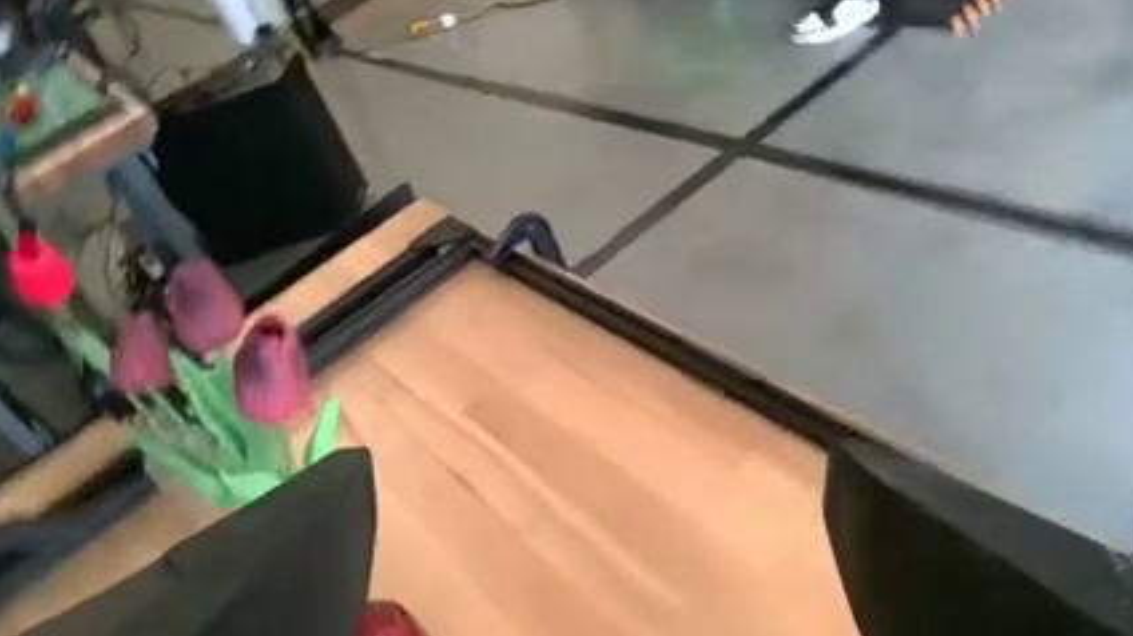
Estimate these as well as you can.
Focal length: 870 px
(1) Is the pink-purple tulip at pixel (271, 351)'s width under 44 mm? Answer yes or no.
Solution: yes
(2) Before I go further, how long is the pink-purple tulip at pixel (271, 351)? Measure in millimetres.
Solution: 45 mm
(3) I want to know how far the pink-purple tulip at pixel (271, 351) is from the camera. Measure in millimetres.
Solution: 348 mm
